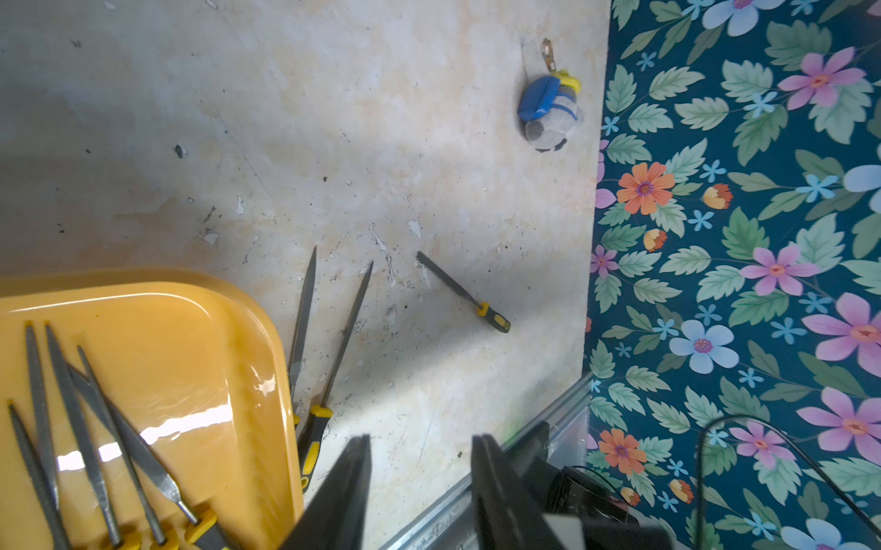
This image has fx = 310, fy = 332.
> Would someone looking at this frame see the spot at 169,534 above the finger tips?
nope
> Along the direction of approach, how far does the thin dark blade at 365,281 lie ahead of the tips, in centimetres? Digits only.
17.0
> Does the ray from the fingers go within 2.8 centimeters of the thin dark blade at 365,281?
nope
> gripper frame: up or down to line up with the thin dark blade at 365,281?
down
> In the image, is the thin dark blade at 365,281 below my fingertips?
nope
